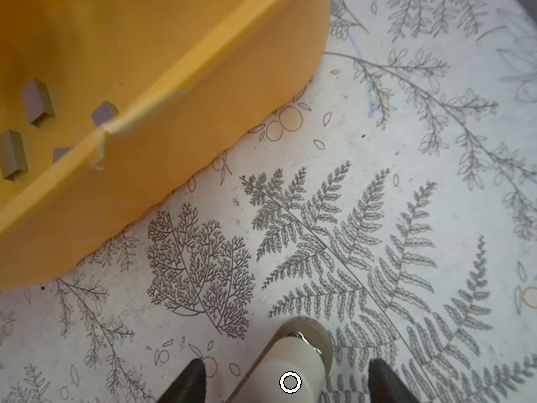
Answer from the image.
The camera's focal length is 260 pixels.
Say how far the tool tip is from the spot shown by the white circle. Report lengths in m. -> 0.013
